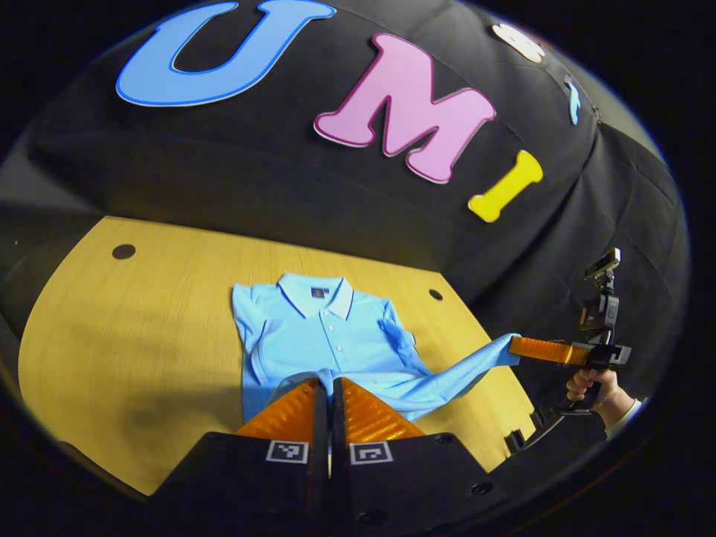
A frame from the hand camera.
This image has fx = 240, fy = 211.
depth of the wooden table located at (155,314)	10.7 inches
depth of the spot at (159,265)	13.9 inches
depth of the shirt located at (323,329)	16.6 inches
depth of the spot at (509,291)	32.8 inches
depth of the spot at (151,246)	14.7 inches
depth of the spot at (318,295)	19.6 inches
